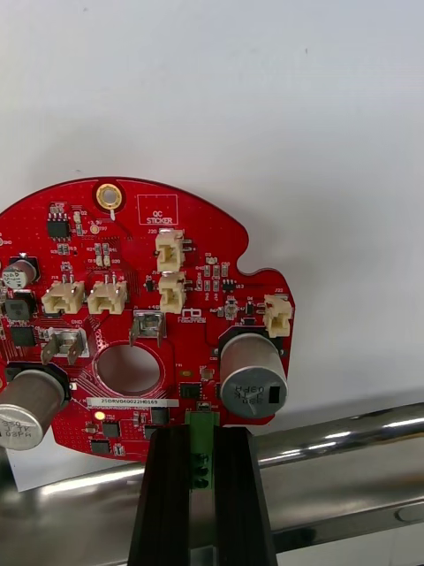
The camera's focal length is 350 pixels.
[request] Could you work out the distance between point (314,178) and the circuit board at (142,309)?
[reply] It comes to 67 mm.
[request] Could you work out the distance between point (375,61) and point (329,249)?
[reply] It comes to 57 mm.
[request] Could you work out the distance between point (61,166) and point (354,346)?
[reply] It comes to 119 mm.
